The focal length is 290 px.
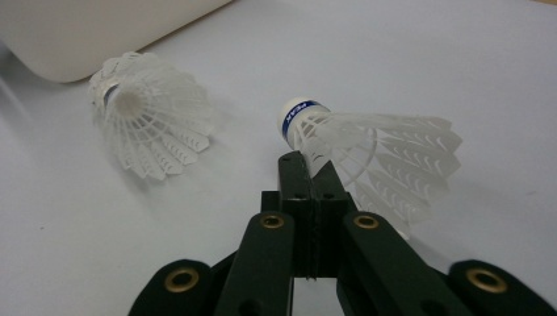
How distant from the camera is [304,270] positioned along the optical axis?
0.264ft

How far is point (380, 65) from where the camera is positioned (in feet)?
0.74

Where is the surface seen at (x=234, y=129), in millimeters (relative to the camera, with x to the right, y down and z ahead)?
(-30, -19, 197)

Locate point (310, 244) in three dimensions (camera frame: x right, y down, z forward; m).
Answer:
(0.009, 0.024, 0.080)

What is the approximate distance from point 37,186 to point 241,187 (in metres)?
0.14

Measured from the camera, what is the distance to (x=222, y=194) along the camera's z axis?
6.49 inches

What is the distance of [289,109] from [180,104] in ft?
0.27

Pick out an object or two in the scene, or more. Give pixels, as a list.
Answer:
- blue band (298, 112)

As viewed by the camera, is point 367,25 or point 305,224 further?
point 367,25

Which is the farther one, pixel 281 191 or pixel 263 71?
pixel 263 71

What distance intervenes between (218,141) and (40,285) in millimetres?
120

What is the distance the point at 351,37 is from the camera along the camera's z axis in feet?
0.84

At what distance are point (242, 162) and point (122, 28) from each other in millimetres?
175

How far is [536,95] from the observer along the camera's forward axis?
0.618ft

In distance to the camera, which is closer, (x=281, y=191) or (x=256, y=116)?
(x=281, y=191)

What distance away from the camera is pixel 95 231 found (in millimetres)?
158

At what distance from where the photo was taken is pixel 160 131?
0.642ft

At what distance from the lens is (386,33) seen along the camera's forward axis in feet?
0.84
